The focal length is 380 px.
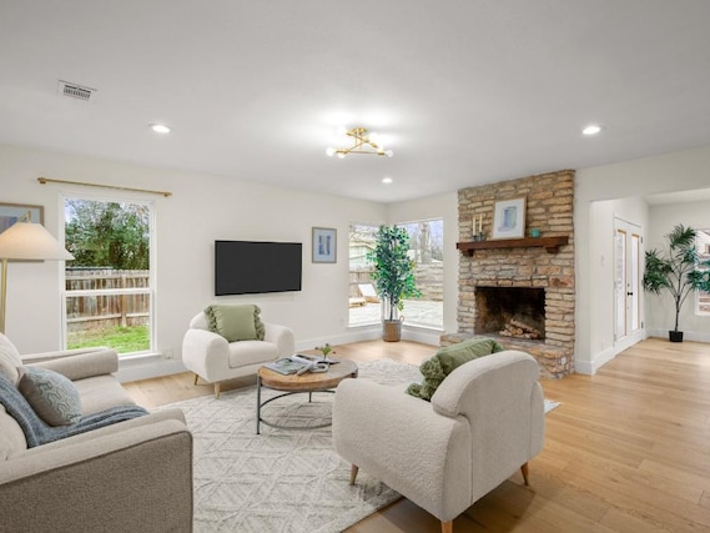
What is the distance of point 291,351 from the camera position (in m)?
4.14

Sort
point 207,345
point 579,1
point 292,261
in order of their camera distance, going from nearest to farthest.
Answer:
1. point 579,1
2. point 207,345
3. point 292,261

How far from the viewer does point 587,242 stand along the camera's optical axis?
14.4 ft

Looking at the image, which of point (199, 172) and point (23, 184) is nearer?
point (23, 184)

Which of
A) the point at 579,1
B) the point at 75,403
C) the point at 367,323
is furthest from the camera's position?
the point at 367,323

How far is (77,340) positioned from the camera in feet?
13.4

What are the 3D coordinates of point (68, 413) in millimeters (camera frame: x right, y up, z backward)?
(-1431, -736, -1916)

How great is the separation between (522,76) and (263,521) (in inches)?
113

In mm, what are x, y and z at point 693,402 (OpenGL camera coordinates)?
(3242, -1304, -3543)

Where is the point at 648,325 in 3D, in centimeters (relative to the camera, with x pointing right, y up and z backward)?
(543, -109, -686)

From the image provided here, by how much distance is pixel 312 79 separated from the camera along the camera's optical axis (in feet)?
7.63

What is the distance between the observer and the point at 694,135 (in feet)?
10.5

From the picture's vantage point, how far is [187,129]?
10.5ft

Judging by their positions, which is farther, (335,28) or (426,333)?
(426,333)

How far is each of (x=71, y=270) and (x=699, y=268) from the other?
30.1 ft

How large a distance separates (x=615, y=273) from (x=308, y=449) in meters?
4.84

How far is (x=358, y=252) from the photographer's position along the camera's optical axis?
260 inches

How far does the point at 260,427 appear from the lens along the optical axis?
9.89ft

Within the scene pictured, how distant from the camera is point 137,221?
174 inches

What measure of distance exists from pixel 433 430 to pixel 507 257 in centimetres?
388

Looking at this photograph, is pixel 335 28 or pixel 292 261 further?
pixel 292 261

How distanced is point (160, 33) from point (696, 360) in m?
6.97

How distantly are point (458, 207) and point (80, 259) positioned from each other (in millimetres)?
4824
